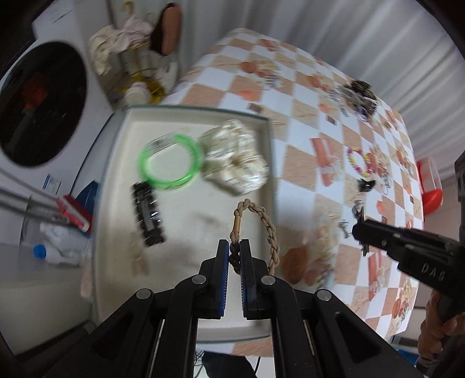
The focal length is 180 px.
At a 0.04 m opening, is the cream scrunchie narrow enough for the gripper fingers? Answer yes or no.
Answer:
No.
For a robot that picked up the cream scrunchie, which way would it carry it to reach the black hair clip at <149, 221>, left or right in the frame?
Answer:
Left.
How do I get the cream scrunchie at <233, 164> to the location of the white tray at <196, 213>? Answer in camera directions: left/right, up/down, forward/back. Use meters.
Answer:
Left 0.045 m, down 0.059 m, back 0.001 m.
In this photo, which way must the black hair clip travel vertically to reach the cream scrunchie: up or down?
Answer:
Up.
